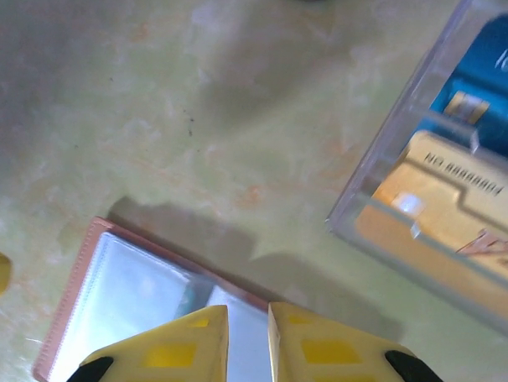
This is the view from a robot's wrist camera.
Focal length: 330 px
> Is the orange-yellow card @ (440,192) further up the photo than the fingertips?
yes
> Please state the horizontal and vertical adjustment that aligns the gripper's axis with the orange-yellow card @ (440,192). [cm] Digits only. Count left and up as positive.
[-6.8, 2.4]
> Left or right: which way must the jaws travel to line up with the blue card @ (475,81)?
right
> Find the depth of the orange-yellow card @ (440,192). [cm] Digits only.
11.4
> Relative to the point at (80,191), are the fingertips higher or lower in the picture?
lower
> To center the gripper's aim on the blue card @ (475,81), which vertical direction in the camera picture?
up
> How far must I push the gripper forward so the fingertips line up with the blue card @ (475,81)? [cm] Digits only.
4.0
